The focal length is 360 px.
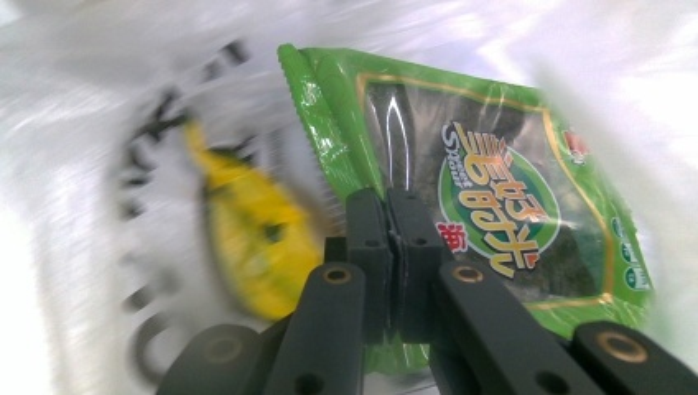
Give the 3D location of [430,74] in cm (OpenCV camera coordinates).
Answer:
(3.4, -5.1, 14.9)

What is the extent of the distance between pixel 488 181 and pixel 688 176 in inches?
5.29

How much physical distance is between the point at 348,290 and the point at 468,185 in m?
0.076

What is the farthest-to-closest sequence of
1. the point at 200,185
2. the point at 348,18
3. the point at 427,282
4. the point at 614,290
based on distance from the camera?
the point at 348,18 → the point at 200,185 → the point at 614,290 → the point at 427,282

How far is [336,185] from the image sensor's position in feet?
0.364

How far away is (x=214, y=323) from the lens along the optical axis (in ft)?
0.437

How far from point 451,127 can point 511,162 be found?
0.084 ft

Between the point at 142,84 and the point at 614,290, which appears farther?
the point at 142,84

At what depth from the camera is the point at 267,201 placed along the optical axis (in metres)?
0.142

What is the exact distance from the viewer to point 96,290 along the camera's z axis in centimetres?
13.4

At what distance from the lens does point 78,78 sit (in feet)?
0.552

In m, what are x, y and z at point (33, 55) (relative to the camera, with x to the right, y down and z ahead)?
(-0.151, -0.068, 0.171)

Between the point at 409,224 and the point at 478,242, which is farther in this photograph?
the point at 478,242

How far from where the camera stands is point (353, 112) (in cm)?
12.2

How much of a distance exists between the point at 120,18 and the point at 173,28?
27 millimetres

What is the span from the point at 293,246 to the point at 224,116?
80 mm

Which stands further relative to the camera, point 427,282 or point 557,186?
point 557,186

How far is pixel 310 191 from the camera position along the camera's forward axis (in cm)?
15.0

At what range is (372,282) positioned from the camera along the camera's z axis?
7.7cm

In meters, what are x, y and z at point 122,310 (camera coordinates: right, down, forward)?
(-0.084, 0.042, 0.132)

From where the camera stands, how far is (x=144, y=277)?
0.450ft

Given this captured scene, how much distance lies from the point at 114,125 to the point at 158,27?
0.062 m

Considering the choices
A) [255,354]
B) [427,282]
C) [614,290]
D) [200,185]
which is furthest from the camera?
[200,185]
